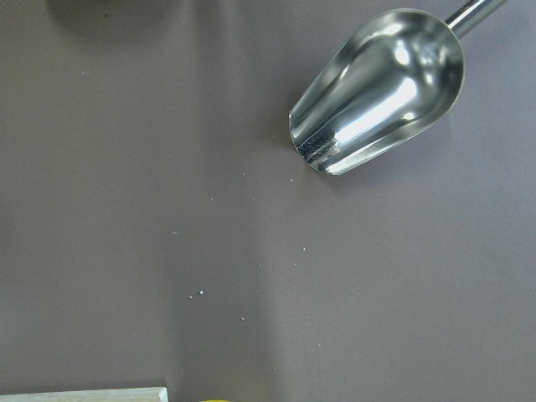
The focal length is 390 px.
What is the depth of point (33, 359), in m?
0.368
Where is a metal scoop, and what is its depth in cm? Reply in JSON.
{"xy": [376, 92], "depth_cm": 31.6}
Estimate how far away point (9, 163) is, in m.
0.371
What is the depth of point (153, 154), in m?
0.360
